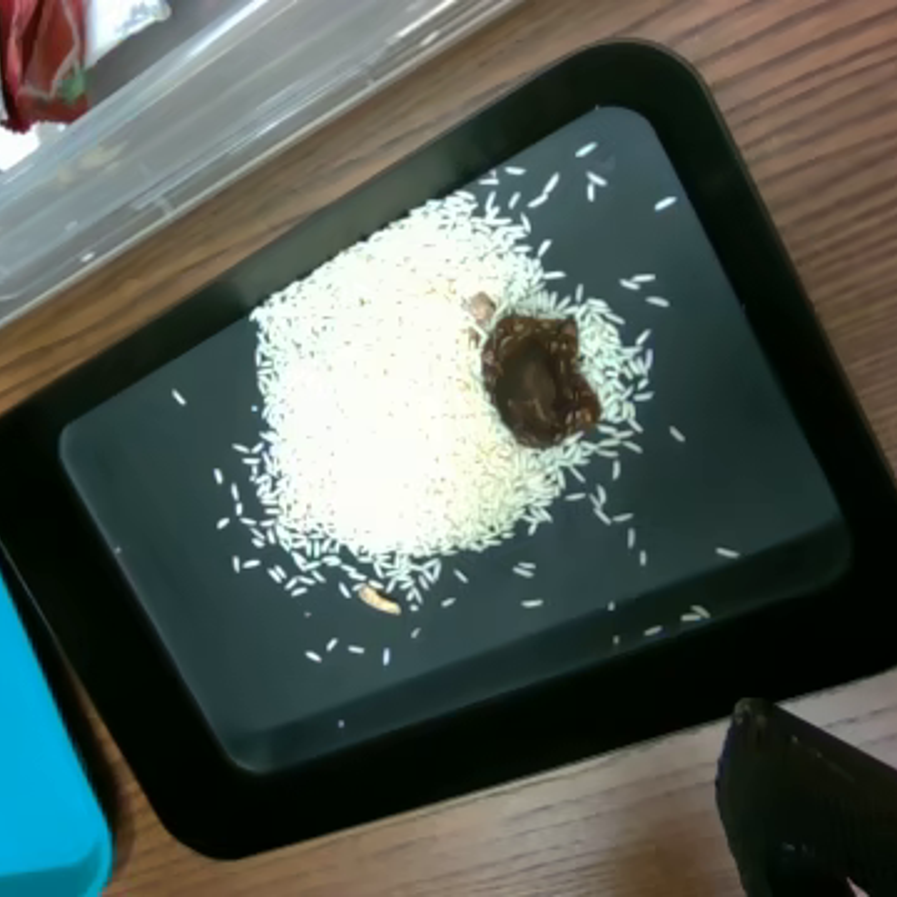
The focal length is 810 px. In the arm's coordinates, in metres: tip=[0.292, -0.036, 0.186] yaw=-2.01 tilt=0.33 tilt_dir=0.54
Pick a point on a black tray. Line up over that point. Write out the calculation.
Black tray: at (282, 748)
Going straight down, the gripper lands at: (489, 419)
Error right in the image ~ -0.077 m
Error up in the image ~ -0.144 m
Image right, in the arm's axes = (cos(yaw), sin(yaw)) = (cos(-2.01), sin(-2.01)) = (-0.425, -0.905)
Image up, in the arm's axes = (-sin(yaw), cos(yaw)) = (0.905, -0.425)
Move = error right * image right + error up * image up = -0.077 * (-0.425, -0.905) + (-0.144) * (0.905, -0.425) = (-0.098, 0.131) m
Target = tip + move = (0.292, -0.036) + (-0.098, 0.131) = (0.194, 0.095) m
Distance to move = sqrt((-0.098)**2 + 0.131**2) = 0.164 m
Lined up before moving (within 0.02 m)? 0.164 >= 0.02, so no
